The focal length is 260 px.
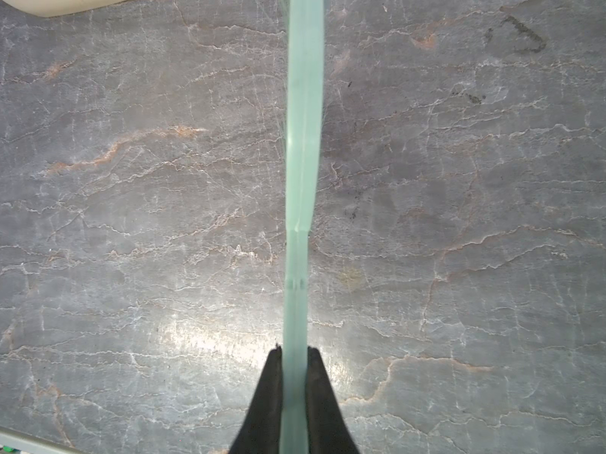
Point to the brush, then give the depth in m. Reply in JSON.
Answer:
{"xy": [303, 157], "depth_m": 0.076}

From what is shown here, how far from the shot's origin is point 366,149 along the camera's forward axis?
0.232 metres

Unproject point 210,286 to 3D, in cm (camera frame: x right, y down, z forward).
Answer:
(-8.6, 5.1, 23.5)

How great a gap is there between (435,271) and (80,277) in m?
0.334

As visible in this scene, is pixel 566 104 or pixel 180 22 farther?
pixel 180 22

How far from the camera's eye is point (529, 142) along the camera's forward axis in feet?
0.735

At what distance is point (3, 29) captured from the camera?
264 mm

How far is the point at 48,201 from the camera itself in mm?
250

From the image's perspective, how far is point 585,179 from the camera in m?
0.220

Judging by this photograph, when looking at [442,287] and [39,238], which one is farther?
[39,238]

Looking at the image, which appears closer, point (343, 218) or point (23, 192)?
point (343, 218)

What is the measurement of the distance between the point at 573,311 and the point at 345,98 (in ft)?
0.819

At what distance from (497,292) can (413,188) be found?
4.10 inches

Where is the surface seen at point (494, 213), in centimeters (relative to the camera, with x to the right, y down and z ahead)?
(16.1, -1.1, 22.3)

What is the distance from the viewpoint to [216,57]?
24.6cm

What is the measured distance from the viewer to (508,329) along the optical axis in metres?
0.218

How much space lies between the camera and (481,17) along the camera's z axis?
0.232m

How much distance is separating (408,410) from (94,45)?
17.66 inches
